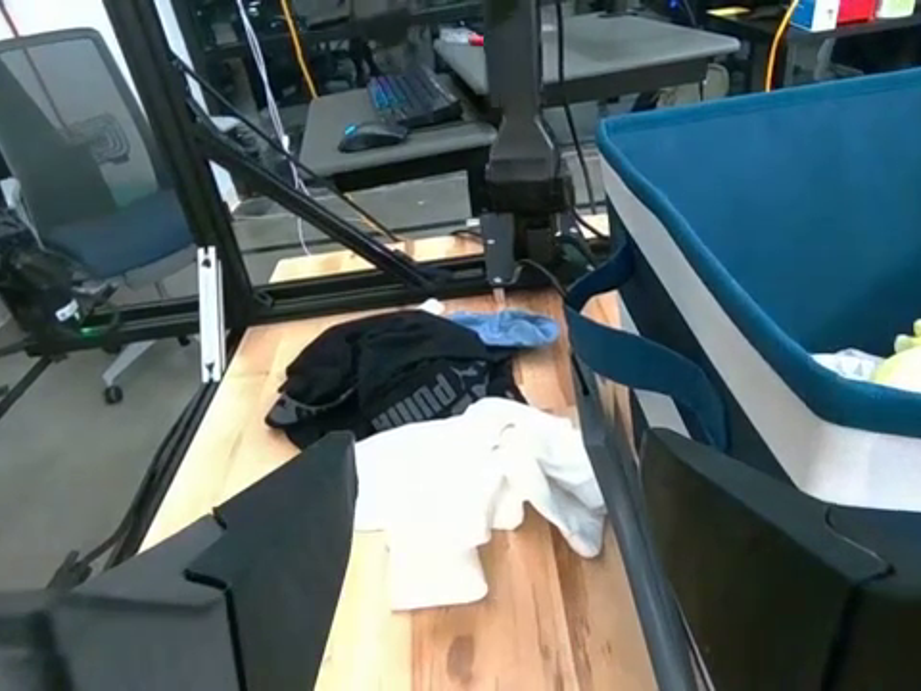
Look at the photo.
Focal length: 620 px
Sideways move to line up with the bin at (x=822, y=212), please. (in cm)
right 22.6 cm
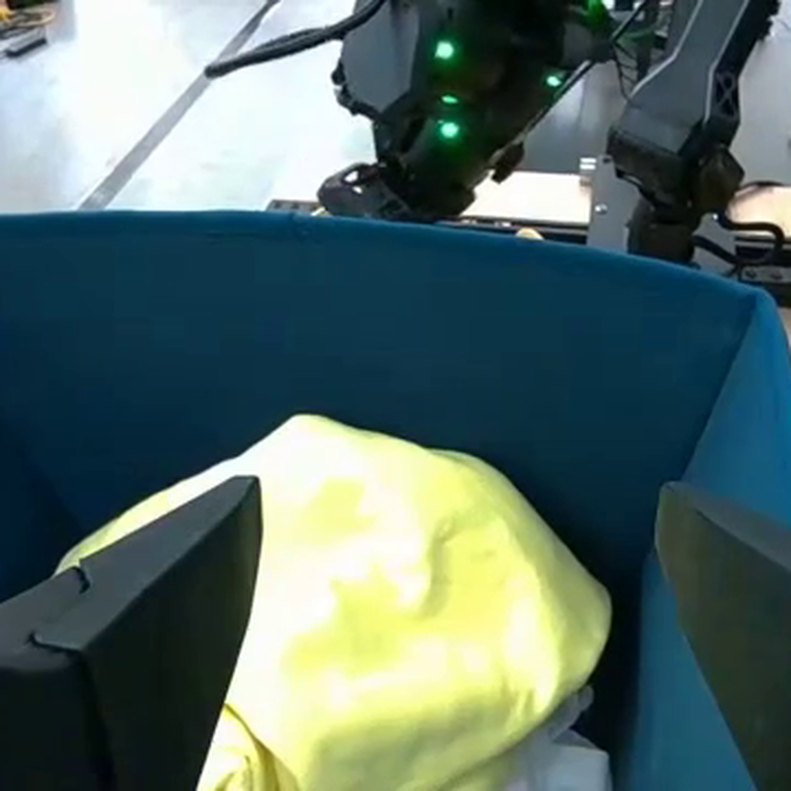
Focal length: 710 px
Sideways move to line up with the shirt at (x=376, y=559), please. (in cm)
left 2.1 cm
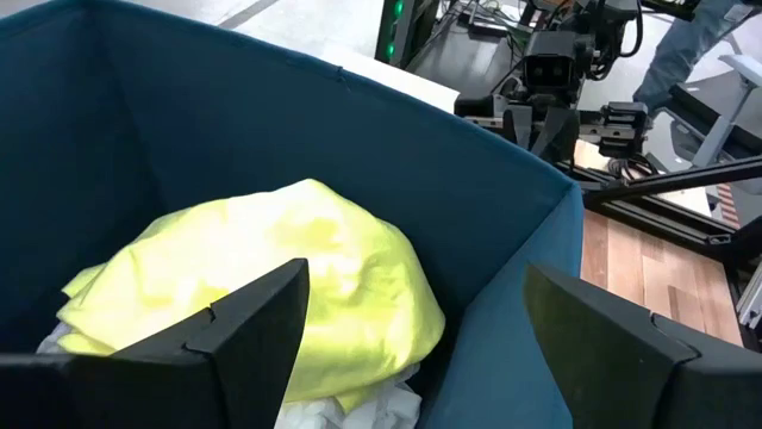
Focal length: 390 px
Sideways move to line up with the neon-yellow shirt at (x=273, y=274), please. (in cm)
left 3.8 cm
